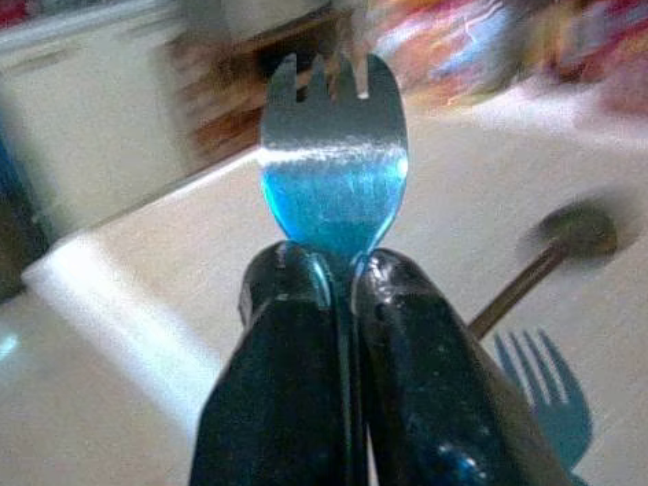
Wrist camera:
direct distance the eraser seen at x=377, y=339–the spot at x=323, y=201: Not found.
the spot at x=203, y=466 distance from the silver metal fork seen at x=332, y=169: 0.063 m.
